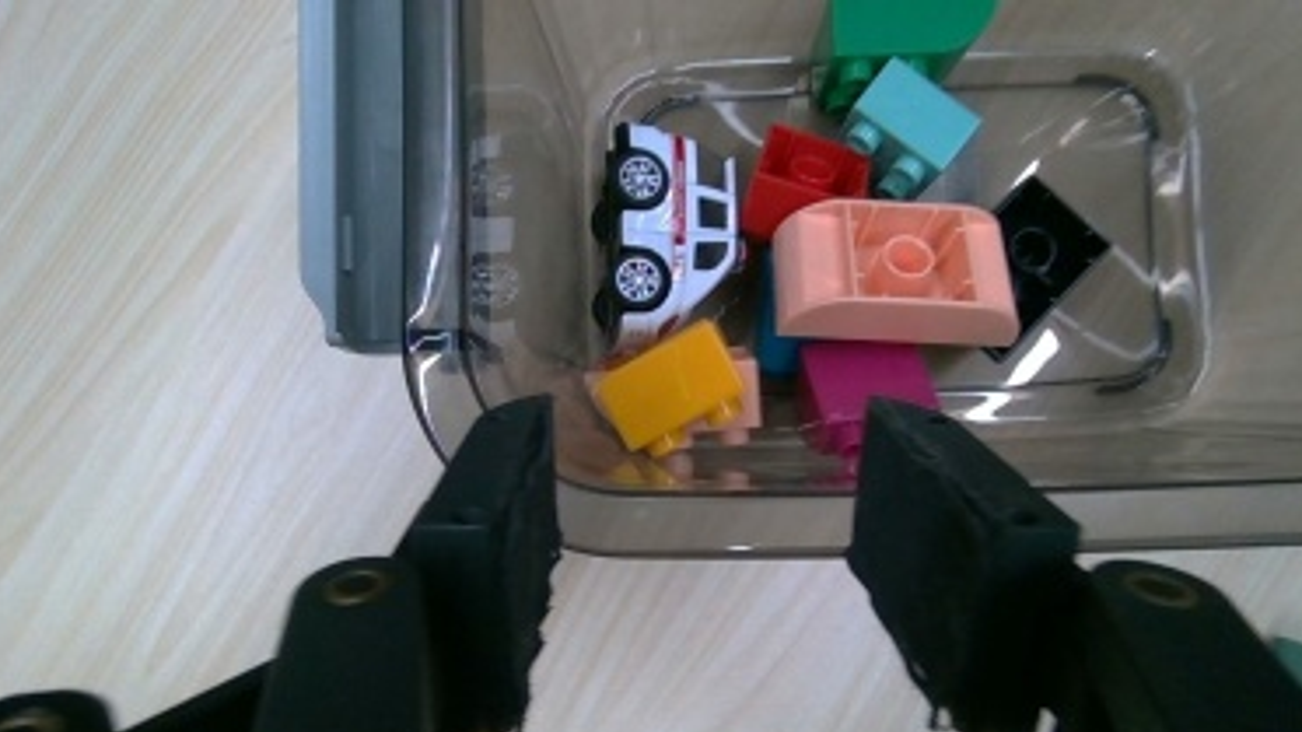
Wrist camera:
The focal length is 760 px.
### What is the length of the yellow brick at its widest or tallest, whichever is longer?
approx. 3.6 cm

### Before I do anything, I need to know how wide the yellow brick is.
approx. 2.4 cm

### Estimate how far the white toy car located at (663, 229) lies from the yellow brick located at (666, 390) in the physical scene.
approx. 4.4 cm

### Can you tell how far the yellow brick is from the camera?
approx. 20.3 cm

